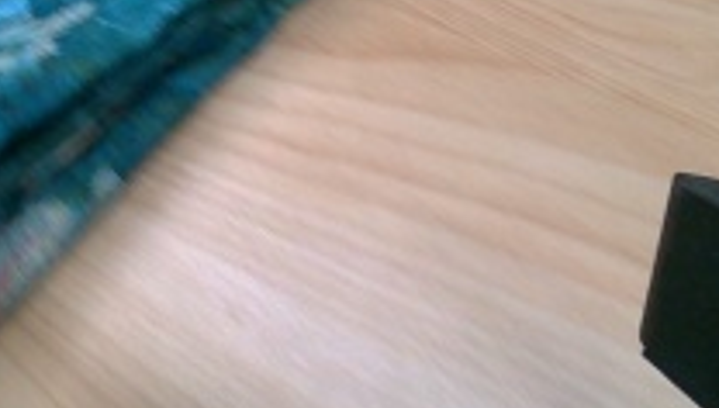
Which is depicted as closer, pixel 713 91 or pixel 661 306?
pixel 661 306

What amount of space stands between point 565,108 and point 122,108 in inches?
4.02

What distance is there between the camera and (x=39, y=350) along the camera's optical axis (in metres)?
0.133

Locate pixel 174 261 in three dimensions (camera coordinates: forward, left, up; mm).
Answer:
(148, 37, -12)

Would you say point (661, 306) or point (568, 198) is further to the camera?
point (568, 198)

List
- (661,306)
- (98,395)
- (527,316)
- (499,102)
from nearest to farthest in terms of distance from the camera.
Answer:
(661,306) < (98,395) < (527,316) < (499,102)

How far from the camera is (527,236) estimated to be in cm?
16.4

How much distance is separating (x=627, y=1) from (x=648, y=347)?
0.441 feet

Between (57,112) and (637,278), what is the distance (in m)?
0.118

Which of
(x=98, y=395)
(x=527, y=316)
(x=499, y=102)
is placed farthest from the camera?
(x=499, y=102)

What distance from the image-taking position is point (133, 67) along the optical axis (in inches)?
6.03

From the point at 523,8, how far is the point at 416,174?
6.5 cm

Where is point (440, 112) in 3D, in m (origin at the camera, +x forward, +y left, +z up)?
(0.180, -0.018, 0.022)

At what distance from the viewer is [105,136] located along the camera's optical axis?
0.154 m

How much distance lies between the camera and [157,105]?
0.163 m

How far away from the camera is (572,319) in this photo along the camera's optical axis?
155mm

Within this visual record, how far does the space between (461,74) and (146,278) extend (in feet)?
0.300

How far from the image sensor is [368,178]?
16.7 cm

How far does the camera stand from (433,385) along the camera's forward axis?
0.143m

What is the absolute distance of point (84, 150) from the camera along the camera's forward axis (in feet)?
0.493

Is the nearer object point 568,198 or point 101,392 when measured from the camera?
point 101,392

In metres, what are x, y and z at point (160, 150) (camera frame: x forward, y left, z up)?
(0.163, 0.044, 0.012)

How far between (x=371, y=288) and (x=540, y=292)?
1.29 inches
